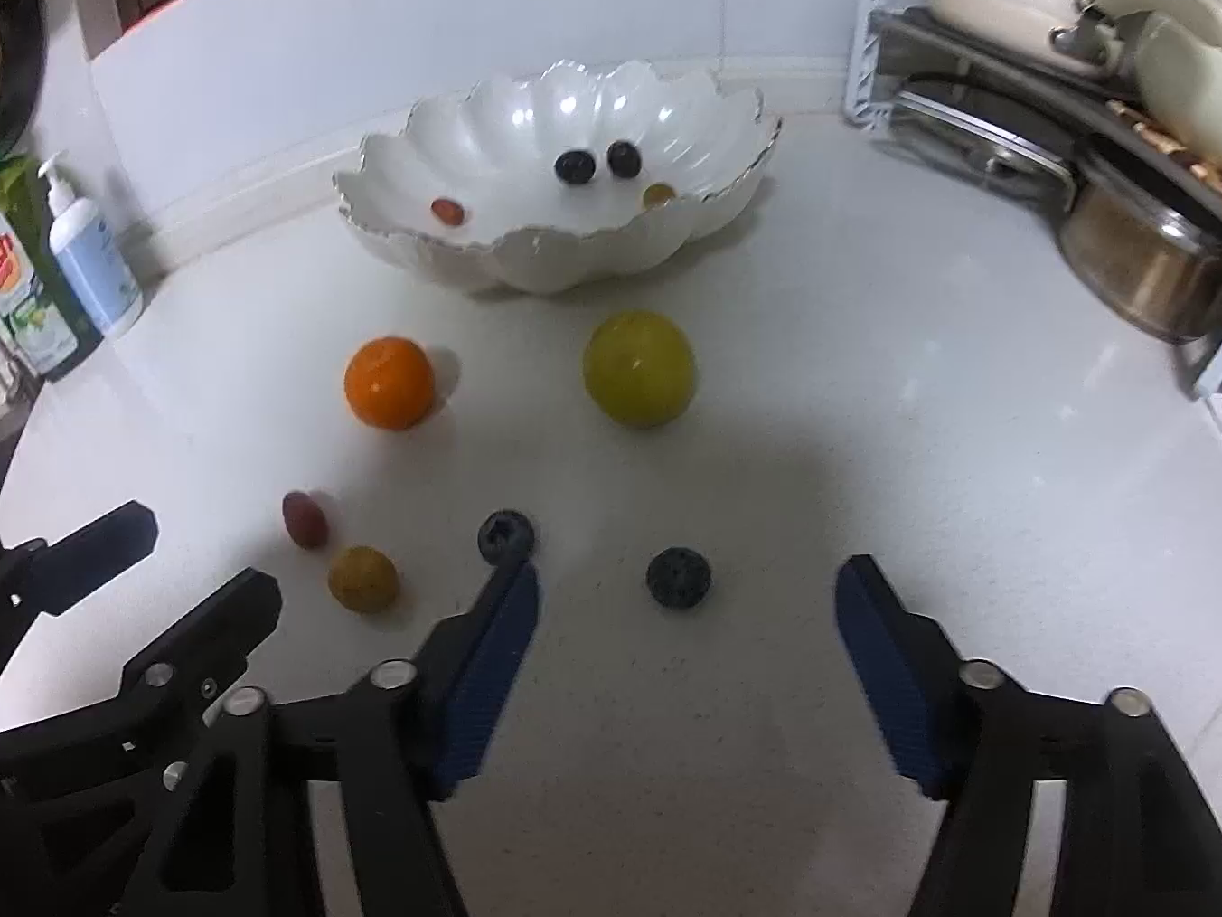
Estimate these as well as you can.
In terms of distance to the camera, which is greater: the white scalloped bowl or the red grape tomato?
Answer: The white scalloped bowl is deeper.
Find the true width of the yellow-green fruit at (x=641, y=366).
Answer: Something like 4.8 centimetres.
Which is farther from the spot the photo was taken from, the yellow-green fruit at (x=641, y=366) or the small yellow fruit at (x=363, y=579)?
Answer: I think the yellow-green fruit.
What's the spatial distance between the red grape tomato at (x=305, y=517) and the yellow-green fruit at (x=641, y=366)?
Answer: Around 15.9 centimetres.
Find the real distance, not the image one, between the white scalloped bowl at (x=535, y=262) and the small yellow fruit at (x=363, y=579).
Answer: Somewhere around 15.5 centimetres.
